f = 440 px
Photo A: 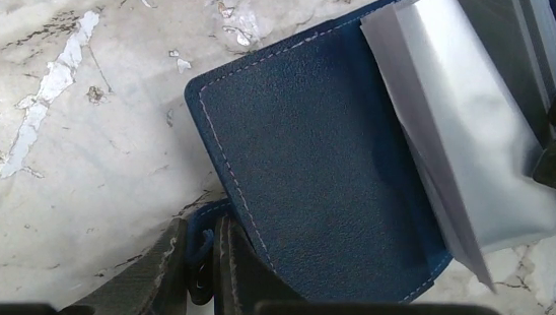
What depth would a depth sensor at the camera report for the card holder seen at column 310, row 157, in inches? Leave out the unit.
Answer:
5.7
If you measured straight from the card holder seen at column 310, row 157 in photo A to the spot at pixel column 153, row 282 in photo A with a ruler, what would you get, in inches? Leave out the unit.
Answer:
2.9
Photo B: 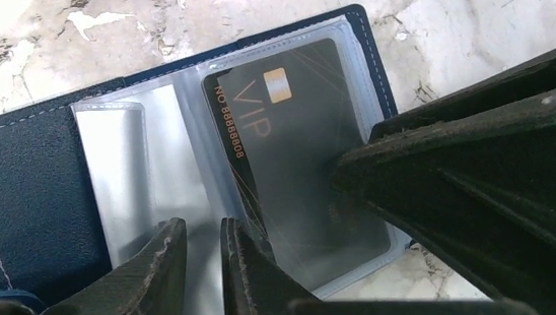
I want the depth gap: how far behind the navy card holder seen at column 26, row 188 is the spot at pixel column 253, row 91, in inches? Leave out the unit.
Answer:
1.4
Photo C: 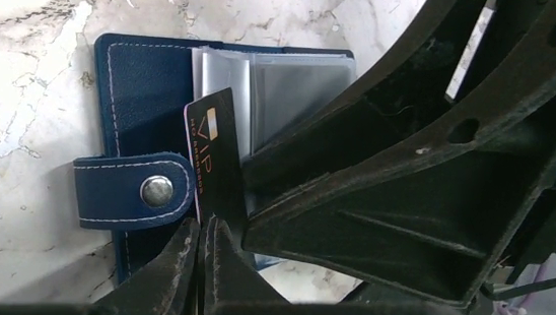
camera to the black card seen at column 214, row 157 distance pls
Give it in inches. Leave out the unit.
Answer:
6.2
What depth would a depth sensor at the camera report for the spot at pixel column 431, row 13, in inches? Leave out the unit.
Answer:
7.0
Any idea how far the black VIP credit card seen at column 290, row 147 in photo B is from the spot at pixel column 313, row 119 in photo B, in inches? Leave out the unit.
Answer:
0.6
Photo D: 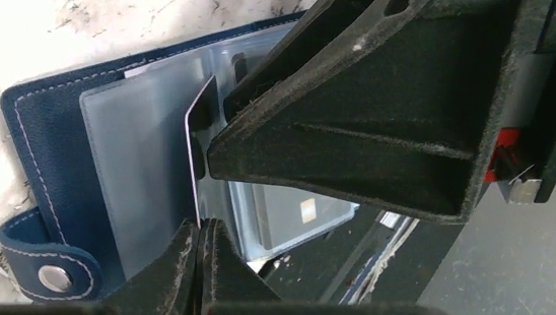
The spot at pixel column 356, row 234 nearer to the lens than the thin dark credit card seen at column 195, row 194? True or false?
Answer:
false
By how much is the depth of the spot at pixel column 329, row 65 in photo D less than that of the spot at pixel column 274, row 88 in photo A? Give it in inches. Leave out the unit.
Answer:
0.9
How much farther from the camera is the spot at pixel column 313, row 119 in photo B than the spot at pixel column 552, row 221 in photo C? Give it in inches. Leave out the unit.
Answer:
1.0
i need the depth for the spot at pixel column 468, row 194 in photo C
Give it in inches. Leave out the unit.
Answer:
5.9
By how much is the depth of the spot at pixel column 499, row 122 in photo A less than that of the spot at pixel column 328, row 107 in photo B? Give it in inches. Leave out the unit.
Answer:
1.1
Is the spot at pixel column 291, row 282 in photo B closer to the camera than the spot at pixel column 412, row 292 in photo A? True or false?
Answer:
true
